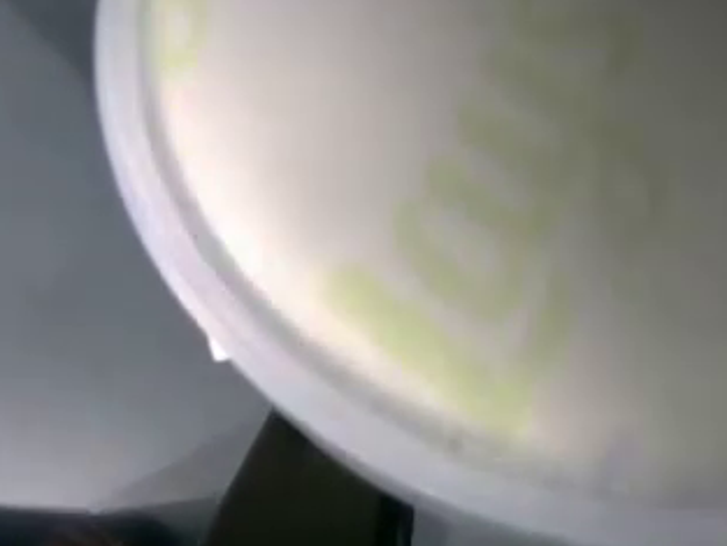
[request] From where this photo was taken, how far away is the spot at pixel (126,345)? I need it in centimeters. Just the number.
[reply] 28.1
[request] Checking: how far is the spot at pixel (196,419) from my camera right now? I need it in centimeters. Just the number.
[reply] 26.7
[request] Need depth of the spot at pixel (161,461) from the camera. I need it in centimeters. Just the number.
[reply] 26.4
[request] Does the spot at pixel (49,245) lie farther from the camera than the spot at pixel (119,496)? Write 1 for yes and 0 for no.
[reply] 1
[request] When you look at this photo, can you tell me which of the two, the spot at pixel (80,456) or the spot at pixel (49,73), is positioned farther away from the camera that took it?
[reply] spot at pixel (49,73)
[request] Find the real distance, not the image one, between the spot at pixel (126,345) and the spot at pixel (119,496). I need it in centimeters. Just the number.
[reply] 5.1
